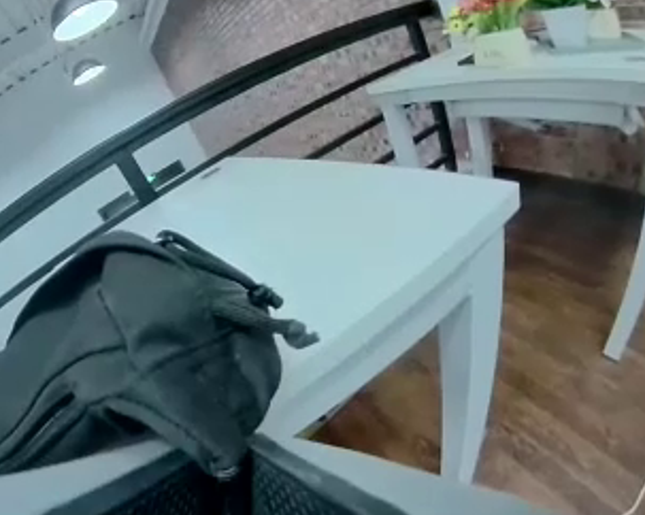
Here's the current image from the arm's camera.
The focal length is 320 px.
Which one is closer to the lens, pixel (399,188) or pixel (222,228), in this image?
pixel (399,188)
From where the camera stands, is pixel (416,207) or pixel (32,9) closer?
pixel (416,207)
Camera distance of pixel (292,7)?
approx. 209.0 cm
Between pixel (365,377) and pixel (237,220), which is at greater depth?
pixel (237,220)
What is the distance between pixel (399,188) and pixel (32,9), measured point to point?
approx. 462.1 cm
what's the real distance pixel (237,220) to pixel (416,207)
approx. 25.2 cm
